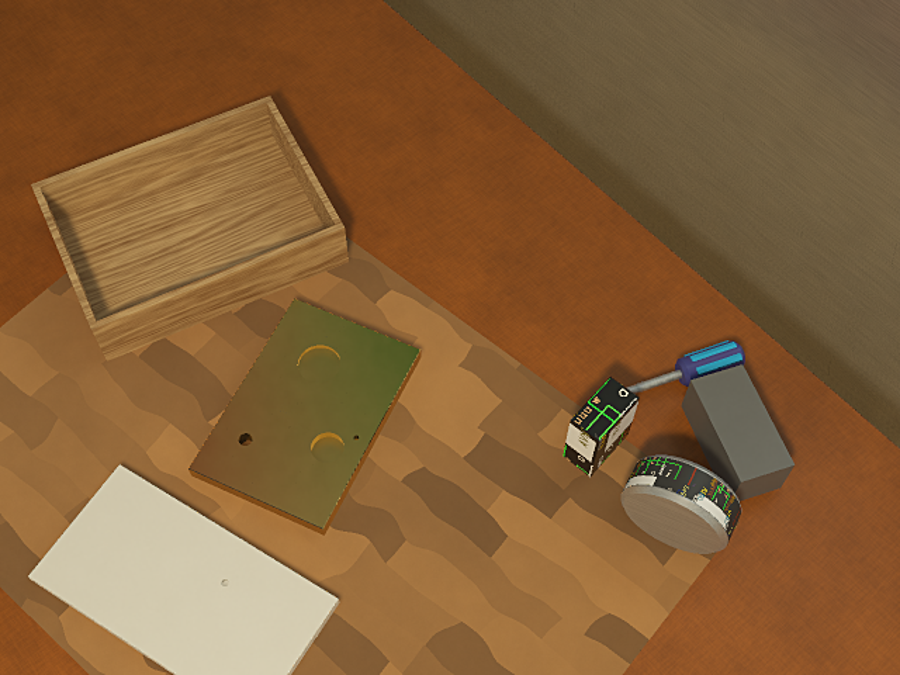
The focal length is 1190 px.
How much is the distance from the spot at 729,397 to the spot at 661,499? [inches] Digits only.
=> 4.8
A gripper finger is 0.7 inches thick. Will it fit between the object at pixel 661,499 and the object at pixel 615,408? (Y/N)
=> Y
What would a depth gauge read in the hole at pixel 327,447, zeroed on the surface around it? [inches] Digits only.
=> 0.3
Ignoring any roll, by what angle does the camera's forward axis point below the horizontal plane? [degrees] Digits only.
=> 60
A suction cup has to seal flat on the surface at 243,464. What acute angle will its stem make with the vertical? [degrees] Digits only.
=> 0
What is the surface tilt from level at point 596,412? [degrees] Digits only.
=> 0
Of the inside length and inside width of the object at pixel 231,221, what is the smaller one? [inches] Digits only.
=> 5.9
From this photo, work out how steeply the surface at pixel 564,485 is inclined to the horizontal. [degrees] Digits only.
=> 0
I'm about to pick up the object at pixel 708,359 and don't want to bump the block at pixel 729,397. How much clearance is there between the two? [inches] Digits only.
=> 0.3
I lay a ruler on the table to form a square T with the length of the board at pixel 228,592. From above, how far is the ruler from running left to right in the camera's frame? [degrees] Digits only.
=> 59
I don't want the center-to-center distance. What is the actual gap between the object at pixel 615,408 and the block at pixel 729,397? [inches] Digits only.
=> 2.1
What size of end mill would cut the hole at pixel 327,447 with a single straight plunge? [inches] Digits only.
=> 1.0
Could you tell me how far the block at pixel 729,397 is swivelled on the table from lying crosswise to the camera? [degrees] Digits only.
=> 72
